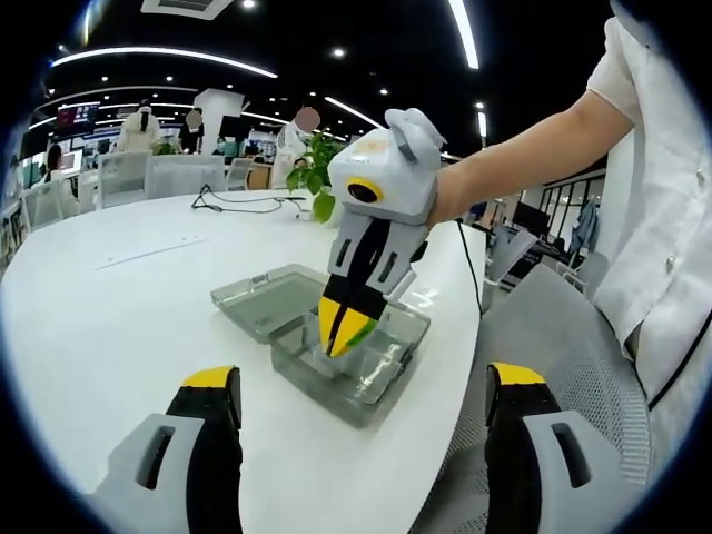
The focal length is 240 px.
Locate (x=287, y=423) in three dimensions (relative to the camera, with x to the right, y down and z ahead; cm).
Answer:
(-6.3, 13.5, 16.1)

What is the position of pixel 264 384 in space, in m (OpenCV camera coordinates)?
(-0.094, 0.115, 0.192)

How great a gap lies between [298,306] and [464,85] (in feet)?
14.158

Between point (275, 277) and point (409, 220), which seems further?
point (275, 277)

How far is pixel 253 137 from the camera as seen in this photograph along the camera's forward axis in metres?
4.508

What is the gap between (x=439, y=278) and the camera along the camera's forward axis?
548 millimetres

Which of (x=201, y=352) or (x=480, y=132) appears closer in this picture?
(x=201, y=352)

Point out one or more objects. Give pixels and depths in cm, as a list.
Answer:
- box (292, 298): 29.8 cm

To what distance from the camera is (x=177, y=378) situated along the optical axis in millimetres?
156

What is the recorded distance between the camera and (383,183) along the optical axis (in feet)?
0.477

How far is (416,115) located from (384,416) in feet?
0.833

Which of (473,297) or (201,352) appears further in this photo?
(473,297)

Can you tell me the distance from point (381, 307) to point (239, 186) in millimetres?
3114

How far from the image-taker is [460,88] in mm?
2902

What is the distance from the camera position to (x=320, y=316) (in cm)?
19.5

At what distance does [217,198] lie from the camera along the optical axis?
0.847 m

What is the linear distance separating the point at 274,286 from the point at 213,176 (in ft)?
3.446

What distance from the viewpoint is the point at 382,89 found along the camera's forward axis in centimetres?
364.4
